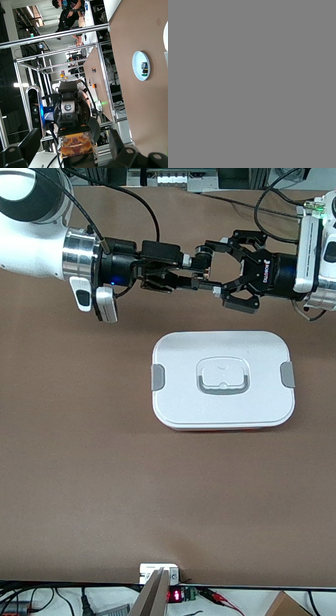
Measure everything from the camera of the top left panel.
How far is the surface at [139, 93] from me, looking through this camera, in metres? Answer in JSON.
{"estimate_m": 0.96}

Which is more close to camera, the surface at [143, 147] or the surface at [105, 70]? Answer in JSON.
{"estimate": "surface at [143, 147]"}

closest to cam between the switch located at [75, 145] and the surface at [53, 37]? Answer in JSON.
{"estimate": "switch located at [75, 145]"}

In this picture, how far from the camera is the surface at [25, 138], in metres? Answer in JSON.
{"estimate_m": 0.13}

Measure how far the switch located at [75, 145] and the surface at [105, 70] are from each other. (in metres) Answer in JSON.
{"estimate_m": 1.84}

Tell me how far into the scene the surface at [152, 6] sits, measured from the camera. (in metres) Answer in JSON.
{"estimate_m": 0.65}

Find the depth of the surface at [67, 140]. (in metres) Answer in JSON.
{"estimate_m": 0.14}

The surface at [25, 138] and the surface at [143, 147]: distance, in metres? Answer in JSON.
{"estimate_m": 1.18}

